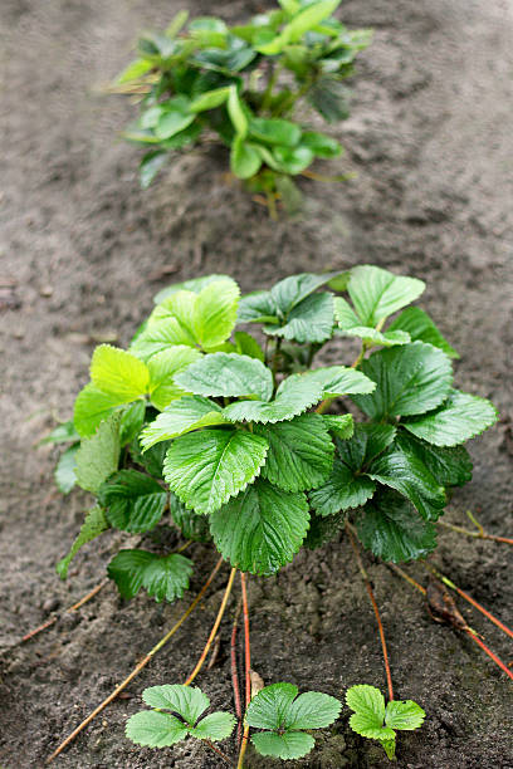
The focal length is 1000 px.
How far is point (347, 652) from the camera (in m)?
0.730
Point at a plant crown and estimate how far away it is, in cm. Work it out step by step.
Location: (270, 427)
Edges: (59, 469), (485, 401)
Apparent span = sqrt((485 - 59)^2 + (469 - 401)^2) = 431 px
Real span ≈ 31.0 cm
Depth = focal length * real span / apparent span = 1000 * 31.0 / 431 = 71.9 cm
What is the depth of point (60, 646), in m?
0.768
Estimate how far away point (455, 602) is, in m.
0.765
